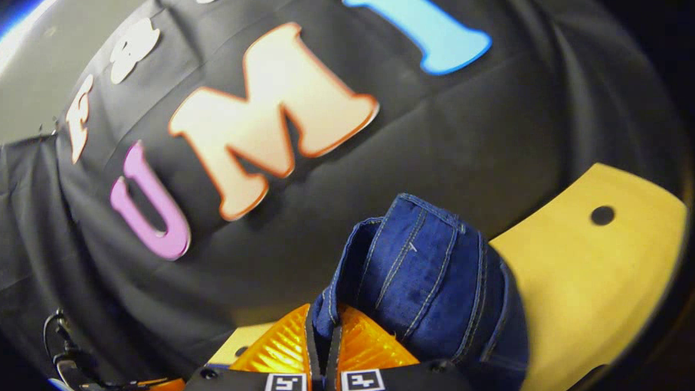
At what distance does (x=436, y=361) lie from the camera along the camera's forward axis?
0.212 feet

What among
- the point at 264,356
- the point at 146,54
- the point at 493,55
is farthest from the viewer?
the point at 146,54

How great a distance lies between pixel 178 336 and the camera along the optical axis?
0.487 metres

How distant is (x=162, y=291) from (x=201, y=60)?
0.679 m

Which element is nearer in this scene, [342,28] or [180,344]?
[342,28]

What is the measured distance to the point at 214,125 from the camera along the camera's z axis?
46.5 cm

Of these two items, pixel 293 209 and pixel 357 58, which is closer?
pixel 357 58

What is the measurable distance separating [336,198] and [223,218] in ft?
0.867

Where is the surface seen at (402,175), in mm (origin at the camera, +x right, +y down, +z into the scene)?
(104, -43, 452)

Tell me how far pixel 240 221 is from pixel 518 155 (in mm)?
616

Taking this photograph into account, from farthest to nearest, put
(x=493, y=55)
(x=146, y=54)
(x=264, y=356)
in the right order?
(x=146, y=54), (x=493, y=55), (x=264, y=356)

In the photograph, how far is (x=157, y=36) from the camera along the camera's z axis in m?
0.422

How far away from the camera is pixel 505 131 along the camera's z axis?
40.1 cm

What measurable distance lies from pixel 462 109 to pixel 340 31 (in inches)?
11.42

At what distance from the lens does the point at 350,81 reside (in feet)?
1.361

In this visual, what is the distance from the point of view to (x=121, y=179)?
0.465 meters

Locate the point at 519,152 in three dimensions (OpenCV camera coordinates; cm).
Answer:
(35.5, -9.9, 40.9)

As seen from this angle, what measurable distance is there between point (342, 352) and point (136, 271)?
0.655 metres

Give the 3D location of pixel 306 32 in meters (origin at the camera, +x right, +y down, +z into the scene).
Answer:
(-0.073, -0.378, 0.395)

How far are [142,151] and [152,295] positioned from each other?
439mm

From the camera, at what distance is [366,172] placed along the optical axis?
458 millimetres

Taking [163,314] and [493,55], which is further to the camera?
[163,314]

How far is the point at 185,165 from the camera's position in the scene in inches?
19.25
